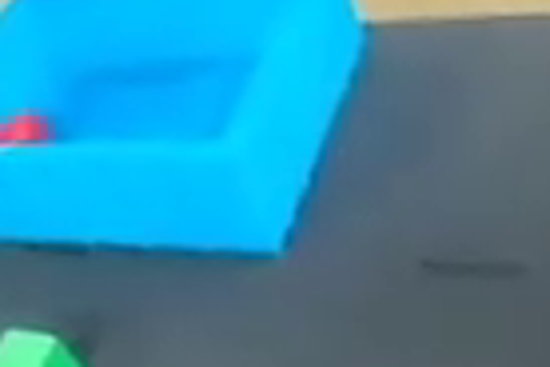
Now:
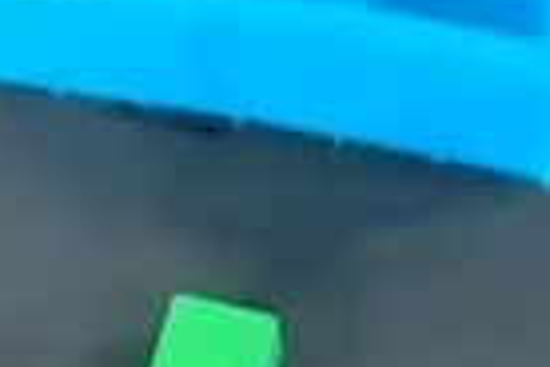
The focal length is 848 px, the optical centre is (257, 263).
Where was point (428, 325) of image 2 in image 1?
[183, 350]
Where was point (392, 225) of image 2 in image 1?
[176, 293]
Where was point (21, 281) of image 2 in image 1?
out of view
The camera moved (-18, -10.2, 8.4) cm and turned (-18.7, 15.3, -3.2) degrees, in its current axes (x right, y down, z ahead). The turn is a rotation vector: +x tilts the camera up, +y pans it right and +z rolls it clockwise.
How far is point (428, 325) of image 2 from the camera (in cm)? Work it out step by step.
In image 1: (183, 350)
Lens distortion: small
With the camera's turn undone = (183, 350) rotated by (18.7, -15.3, 3.2) degrees = (-60, 53)
Parallax in x = -60 − 428 = -488 px
Pixels from centre = -60 − 257 = -317 px
Depth = (focal length × move right − pixels from centre × move ahead) ÷ parallax = (848 × (-18) − (-317) × 8.4) ÷ (-488) = (-15264 − (-2662.8)) ÷ (-488) = -12601.2 ÷ (-488) = 25.8 cm
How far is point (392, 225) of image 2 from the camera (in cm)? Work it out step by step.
In image 1: (176, 293)
Lens distortion: small
With the camera's turn undone = (176, 293) rotated by (18.7, -15.3, 3.2) degrees = (-69, -12)
Parallax in x = -69 − 392 = -461 px
Pixels from centre = -69 − 257 = -326 px
Depth = (focal length × move right − pixels from centre × move ahead) ÷ parallax = (848 × (-18) − (-326) × 8.4) ÷ (-461) = (-15264 − (-2738.4)) ÷ (-461) = -12525.6 ÷ (-461) = 27.2 cm
